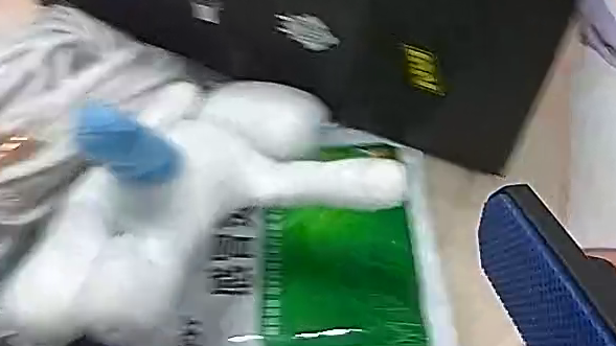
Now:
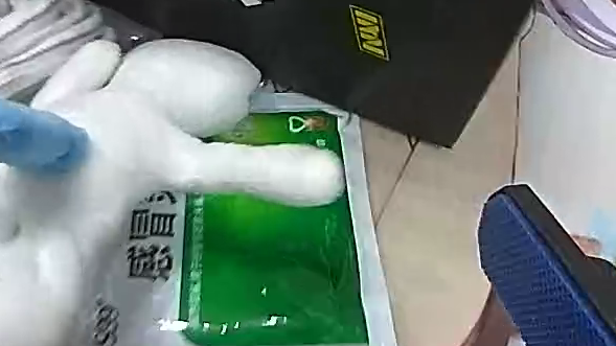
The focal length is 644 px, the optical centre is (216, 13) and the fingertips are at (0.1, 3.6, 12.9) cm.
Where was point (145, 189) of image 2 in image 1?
[233, 203]
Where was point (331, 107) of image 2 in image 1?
[394, 142]
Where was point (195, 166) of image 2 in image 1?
[274, 184]
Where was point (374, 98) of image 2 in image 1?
[433, 133]
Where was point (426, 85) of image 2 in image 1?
[476, 117]
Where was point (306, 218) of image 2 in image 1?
[375, 235]
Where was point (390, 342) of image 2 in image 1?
out of view
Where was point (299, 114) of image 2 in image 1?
[365, 147]
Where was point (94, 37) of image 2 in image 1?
[177, 81]
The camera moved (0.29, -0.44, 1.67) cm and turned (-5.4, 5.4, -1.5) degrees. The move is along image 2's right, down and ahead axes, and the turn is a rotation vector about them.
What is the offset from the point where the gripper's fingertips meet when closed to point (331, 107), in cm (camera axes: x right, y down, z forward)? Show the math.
In image 1: (394, 142)
Lens distortion: too large to triangulate
Estimated depth ≈ 17.4 cm
Right of the camera = (x - centre x) · depth / focal length = (331 - 216) · 17.4 / 644 = 3.1 cm
Down from the camera = (y - centre y) · depth / focal length = (107 - 13) · 17.4 / 644 = 2.5 cm
Offset = (right, down, depth) - fingertips = (3.1, 2.5, 17.4) - (0.1, 3.6, 12.9) = (3.0, -1.1, 4.5) cm
Between the fingers? no
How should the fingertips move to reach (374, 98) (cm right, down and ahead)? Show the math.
In image 1: (433, 133)
Lens distortion: too large to triangulate
Estimated depth ≈ 16.4 cm
Right of the camera = (x - centre x) · depth / focal length = (374 - 216) · 16.4 / 644 = 4.0 cm
Down from the camera = (y - centre y) · depth / focal length = (98 - 13) · 16.4 / 644 = 2.2 cm
Offset = (right, down, depth) - fingertips = (4.0, 2.2, 16.4) - (0.1, 3.6, 12.9) = (3.9, -1.4, 3.5) cm
Between the fingers? no
